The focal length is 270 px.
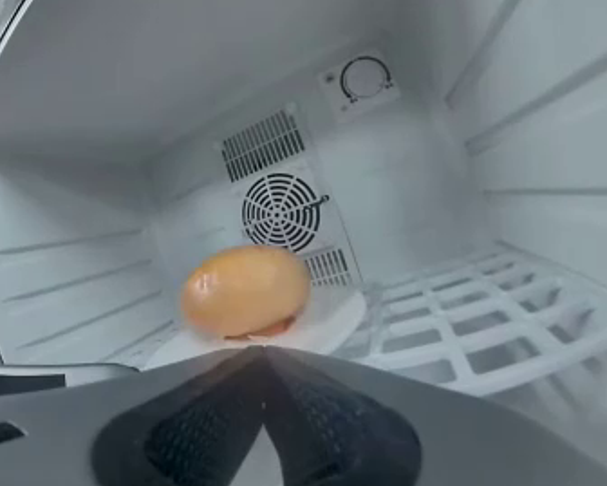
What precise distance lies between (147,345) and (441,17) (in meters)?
0.375

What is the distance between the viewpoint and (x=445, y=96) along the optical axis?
187 mm

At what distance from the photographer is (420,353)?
4.52 inches

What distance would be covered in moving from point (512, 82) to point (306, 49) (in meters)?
0.173

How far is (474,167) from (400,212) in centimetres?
7.2

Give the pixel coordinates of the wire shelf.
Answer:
(492,309)

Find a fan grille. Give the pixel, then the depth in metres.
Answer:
[284,212], 0.265 metres

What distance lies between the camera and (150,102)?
0.205m

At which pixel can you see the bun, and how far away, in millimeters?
(242, 291), 161 millimeters

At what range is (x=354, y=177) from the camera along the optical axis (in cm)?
24.4

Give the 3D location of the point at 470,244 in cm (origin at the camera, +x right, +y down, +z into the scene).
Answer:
(14.5, 0.4, 22.4)

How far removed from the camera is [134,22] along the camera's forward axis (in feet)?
0.387

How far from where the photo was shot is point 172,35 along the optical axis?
14.3 cm

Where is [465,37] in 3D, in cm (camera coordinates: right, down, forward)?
(9.5, -11.2, 12.0)

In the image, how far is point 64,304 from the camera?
191 millimetres

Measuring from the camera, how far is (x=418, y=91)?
0.212 meters

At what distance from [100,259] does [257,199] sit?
17.7 cm

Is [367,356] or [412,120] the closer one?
[367,356]

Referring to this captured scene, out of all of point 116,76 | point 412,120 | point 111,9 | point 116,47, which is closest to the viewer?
point 111,9

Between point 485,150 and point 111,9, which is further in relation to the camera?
point 485,150
